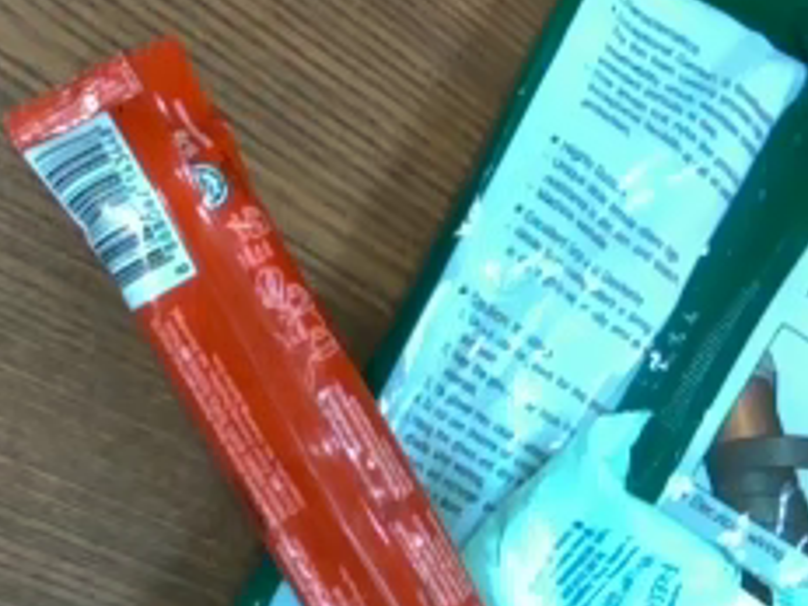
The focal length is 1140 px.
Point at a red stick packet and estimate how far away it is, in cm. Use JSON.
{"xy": [127, 141], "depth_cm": 19.2}
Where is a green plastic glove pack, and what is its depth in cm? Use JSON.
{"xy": [694, 317], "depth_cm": 23.0}
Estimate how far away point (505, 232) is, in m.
0.215
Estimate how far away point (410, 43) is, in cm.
21.6
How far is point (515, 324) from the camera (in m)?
0.216
